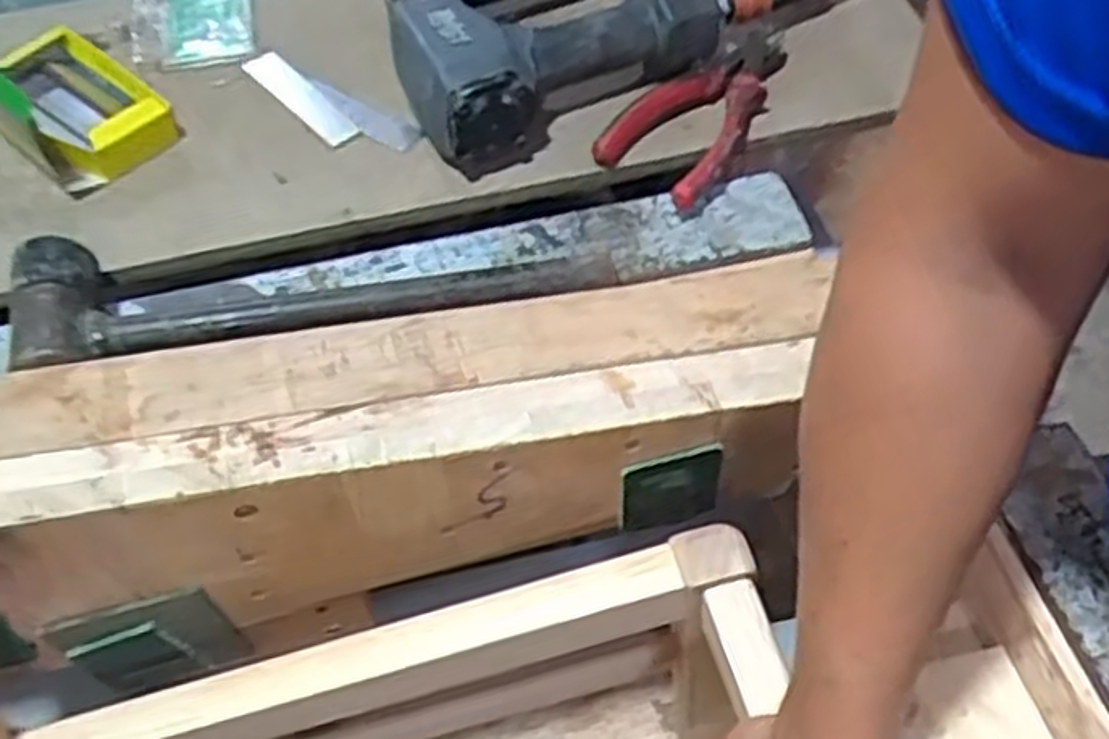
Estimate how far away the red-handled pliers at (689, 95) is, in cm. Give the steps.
Edge pixels: (618, 165), (757, 27)
True span parallel to the image plane ≈ 12.4 cm
Span in pixels = √((757 - 618)² + (165 - 27)²) = 196 px
Focal length ≈ 1050 px
Distance from the camera = focal length × true span / span in pixels = 1050 × 12.4 / 196 = 66.4 cm
